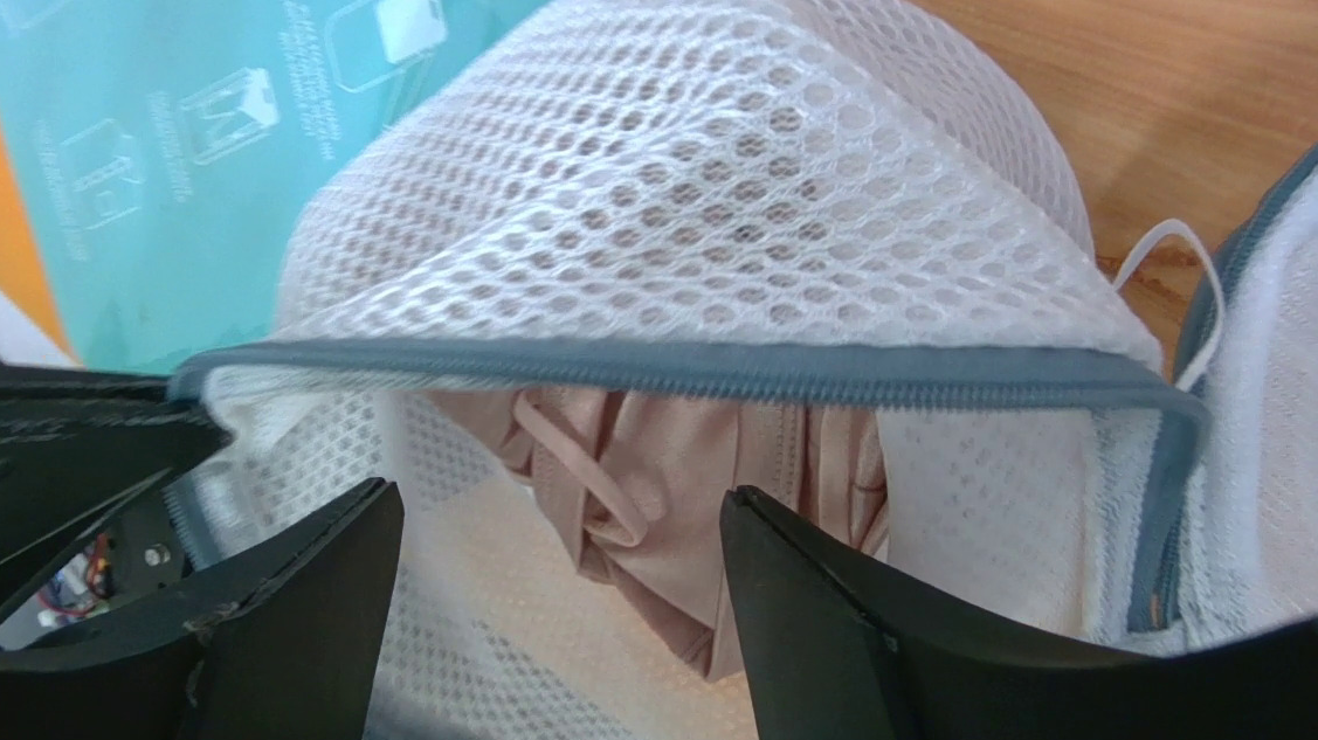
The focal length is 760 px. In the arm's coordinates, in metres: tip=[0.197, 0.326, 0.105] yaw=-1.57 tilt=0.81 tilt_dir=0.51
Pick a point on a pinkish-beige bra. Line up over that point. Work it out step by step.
Pinkish-beige bra: pixel (664, 474)
Spot straight below the gripper: (661, 443)
Gap right in the image ≈ 0.001 m
Gap up in the image ≈ -0.009 m
Image right, in the arm's axes = (cos(yaw), sin(yaw)) = (cos(-1.57), sin(-1.57)) = (0.001, -1.000)
Image up, in the arm's axes = (-sin(yaw), cos(yaw)) = (1.000, 0.001)
Move = gap right * image right + gap up * image up = 0.001 * (0.001, -1.000) + (-0.009) * (1.000, 0.001) = (-0.009, -0.001) m
Goal = tip + move = (0.197, 0.326) + (-0.009, -0.001) = (0.188, 0.325) m
Length of the move = sqrt((-0.009)^2 + (-0.001)^2) = 0.009 m
Lined up before the move (within 0.02 m)? 0.009 < 0.02, so yes
